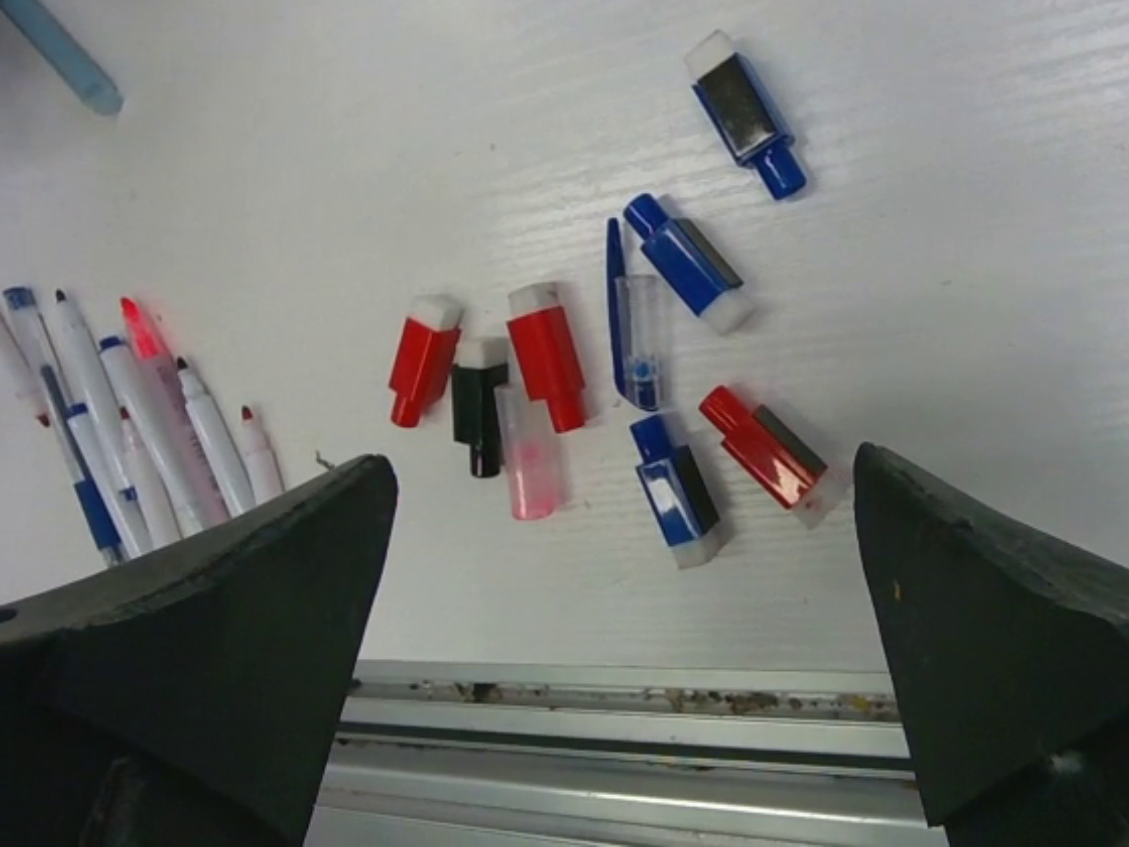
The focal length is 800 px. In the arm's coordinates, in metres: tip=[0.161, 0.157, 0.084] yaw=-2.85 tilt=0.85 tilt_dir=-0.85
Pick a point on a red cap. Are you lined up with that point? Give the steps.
Red cap: pixel (428, 343)
Spot straight below the gripper: (723, 421)
Error right in the image ≈ -0.088 m
Error up in the image ≈ 0.018 m
Image right, in the arm's axes = (cos(yaw), sin(yaw)) = (cos(-2.85), sin(-2.85)) = (-0.958, -0.287)
Image up, in the arm's axes = (-sin(yaw), cos(yaw)) = (0.287, -0.958)
Move = error right × image right + error up × image up = -0.088 × (-0.958, -0.287) + 0.018 × (0.287, -0.958) = (0.089, 0.008) m
New position = tip + move = (0.161, 0.157) + (0.089, 0.008) = (0.250, 0.165) m
Distance to move = √(0.089² + 0.008²) = 0.089 m
Lined up (within 0.02 m)? 0.089 ≥ 0.02, so no
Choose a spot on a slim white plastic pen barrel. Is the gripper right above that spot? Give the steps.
Slim white plastic pen barrel: pixel (212, 432)
Spot straight below the gripper: (723, 421)
Error right in the image ≈ -0.194 m
Error up in the image ≈ -0.018 m
Image right, in the arm's axes = (cos(yaw), sin(yaw)) = (cos(-2.85), sin(-2.85)) = (-0.958, -0.287)
Image up, in the arm's axes = (-sin(yaw), cos(yaw)) = (0.287, -0.958)
Move = error right × image right + error up × image up = -0.194 × (-0.958, -0.287) + (-0.018) × (0.287, -0.958) = (0.181, 0.073) m
New position = tip + move = (0.161, 0.157) + (0.181, 0.073) = (0.342, 0.230) m
Distance to move = √(0.181² + 0.073²) = 0.195 m
Lined up (within 0.02 m)? 0.195 ≥ 0.02, so no
